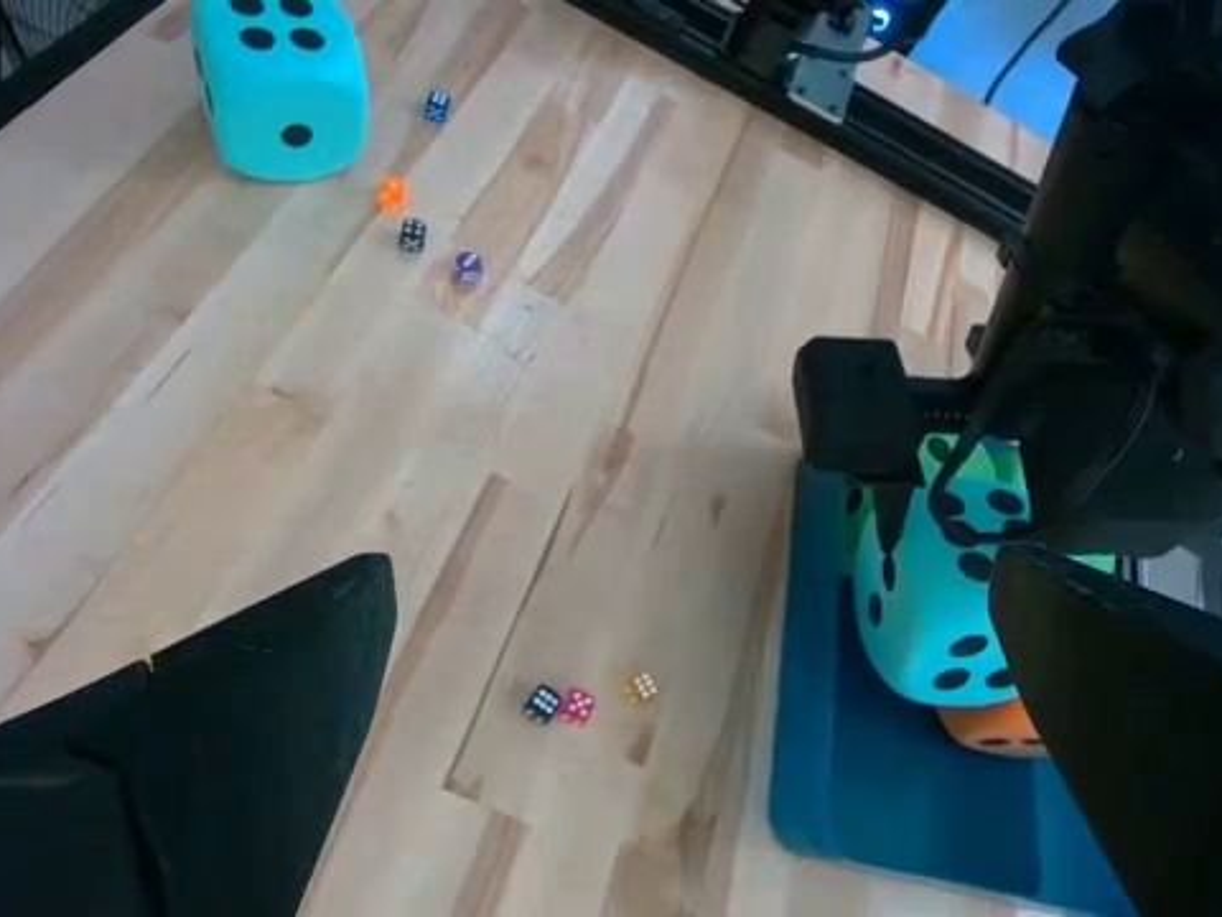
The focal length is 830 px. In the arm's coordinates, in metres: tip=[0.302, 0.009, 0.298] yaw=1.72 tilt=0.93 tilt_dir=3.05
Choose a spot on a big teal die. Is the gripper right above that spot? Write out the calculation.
Big teal die: at (278, 52)
Where the gripper would land: (450, 837)
Gap right in the image ≈ -0.141 m
Gap up in the image ≈ 0.360 m
Image right, in the arm's axes = (cos(yaw), sin(yaw)) = (cos(1.72), sin(1.72)) = (-0.149, 0.989)
Image up, in the arm's axes = (-sin(yaw), cos(yaw)) = (-0.989, -0.149)
Move = gap right × image right + gap up × image up = -0.141 × (-0.149, 0.989) + 0.360 × (-0.989, -0.149) = (-0.335, -0.193) m
Goal = tip + move = (0.302, 0.009) + (-0.335, -0.193) = (-0.033, -0.184) m
Length of the move = √((-0.335)² + (-0.193)²) = 0.387 m
Lined up (within 0.02 m)? 0.387 ≥ 0.02, so no
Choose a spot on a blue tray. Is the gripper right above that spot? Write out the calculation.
Blue tray: at (912, 806)
Where the gripper would land: (450, 837)
Gap right in the image ≈ 0.244 m
Gap up in the image ≈ 0.023 m
Image right, in the arm's axes = (cos(yaw), sin(yaw)) = (cos(1.72), sin(1.72)) = (-0.149, 0.989)
Image up, in the arm's axes = (-sin(yaw), cos(yaw)) = (-0.989, -0.149)
Move = gap right × image right + gap up × image up = 0.244 × (-0.149, 0.989) + 0.023 × (-0.989, -0.149) = (-0.059, 0.238) m
Goal = tip + move = (0.302, 0.009) + (-0.059, 0.238) = (0.243, 0.247) m
Length of the move = √((-0.059)² + 0.238²) = 0.245 m
Lined up (within 0.02 m)? 0.245 ≥ 0.02, so no
